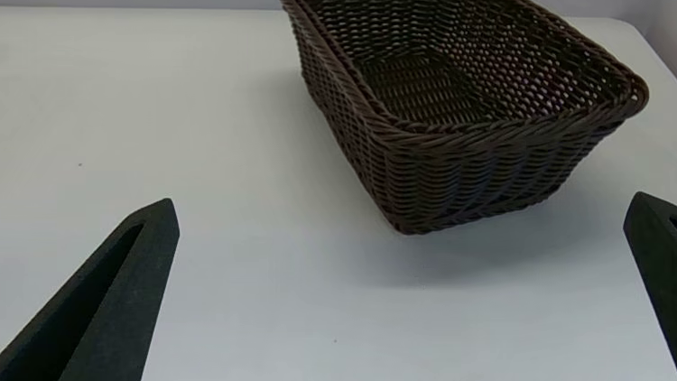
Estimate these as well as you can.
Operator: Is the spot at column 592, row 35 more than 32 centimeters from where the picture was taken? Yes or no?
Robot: Yes
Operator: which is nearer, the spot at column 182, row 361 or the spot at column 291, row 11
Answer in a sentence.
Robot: Between the spot at column 182, row 361 and the spot at column 291, row 11, the one that comes first in depth is the spot at column 182, row 361.
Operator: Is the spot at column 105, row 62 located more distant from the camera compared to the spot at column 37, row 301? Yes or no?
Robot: Yes
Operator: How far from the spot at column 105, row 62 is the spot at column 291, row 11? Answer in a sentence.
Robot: The real-world distance between the spot at column 291, row 11 and the spot at column 105, row 62 is approximately 26.1 centimeters.
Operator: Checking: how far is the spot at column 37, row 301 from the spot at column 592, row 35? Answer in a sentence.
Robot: The estimated distance from the spot at column 592, row 35 to the spot at column 37, row 301 is 62.8 centimeters.
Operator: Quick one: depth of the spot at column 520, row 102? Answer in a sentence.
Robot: In camera coordinates, the spot at column 520, row 102 has a depth of 48.6 centimeters.
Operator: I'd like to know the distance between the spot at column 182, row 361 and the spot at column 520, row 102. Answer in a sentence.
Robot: Measured in 3D, the distance from the spot at column 182, row 361 to the spot at column 520, row 102 is 33.4 centimeters.
